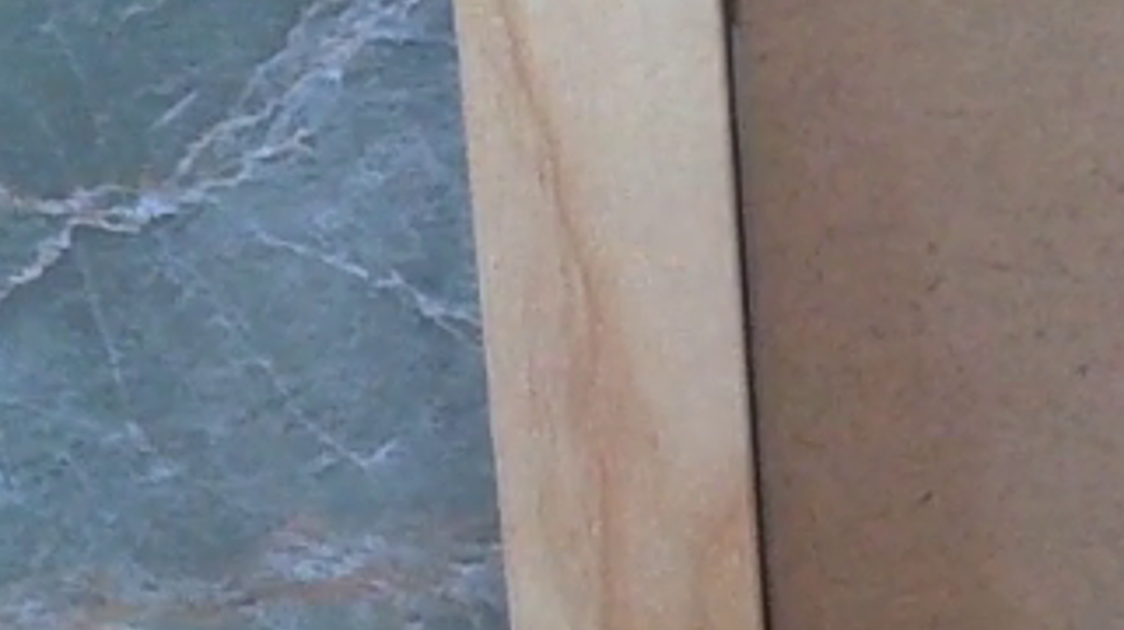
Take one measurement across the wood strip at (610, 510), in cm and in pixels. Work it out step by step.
Physical size: about 1.5 cm
Edge pixels: (505, 520), (749, 499)
Size in the image = sqrt((749 - 505)^2 + (520 - 499)^2) = 245 px
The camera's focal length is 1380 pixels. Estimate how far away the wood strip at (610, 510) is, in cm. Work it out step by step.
Distance = focal length * physical size / size in the image = 1380 * 1.5 / 245 = 8.4 cm
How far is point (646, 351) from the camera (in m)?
0.080
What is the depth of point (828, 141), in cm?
8.3
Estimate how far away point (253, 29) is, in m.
0.093
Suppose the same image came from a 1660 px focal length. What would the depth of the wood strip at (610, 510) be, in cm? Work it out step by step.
Distance = focal length * physical size / size in the image = 1660 * 1.5 / 245 = 10.2 cm
